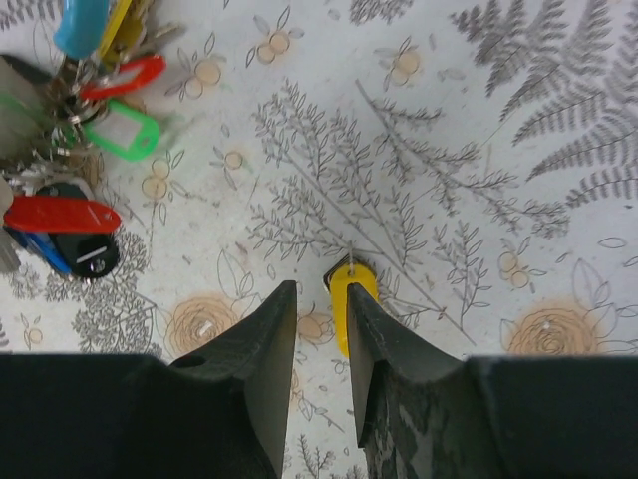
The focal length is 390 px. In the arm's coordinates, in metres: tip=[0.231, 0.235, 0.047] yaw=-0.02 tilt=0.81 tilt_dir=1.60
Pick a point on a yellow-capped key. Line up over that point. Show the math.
Yellow-capped key: at (351, 269)
Going straight down, the gripper lands at: (326, 277)
Gap right in the image ≈ 0.012 m
Gap up in the image ≈ 0.004 m
Image right, in the arm's axes = (cos(yaw), sin(yaw)) = (cos(-0.02), sin(-0.02)) = (1.000, -0.020)
Image up, in the arm's axes = (-sin(yaw), cos(yaw)) = (0.020, 1.000)
Move = gap right × image right + gap up × image up = 0.012 × (1.000, -0.020) + 0.004 × (0.020, 1.000) = (0.012, 0.004) m
Target = tip + move = (0.231, 0.235) + (0.012, 0.004) = (0.243, 0.239) m
Distance to move = √(0.012² + 0.004²) = 0.013 m
Already lined up (within 0.02 m)? 0.013 < 0.02, so yes
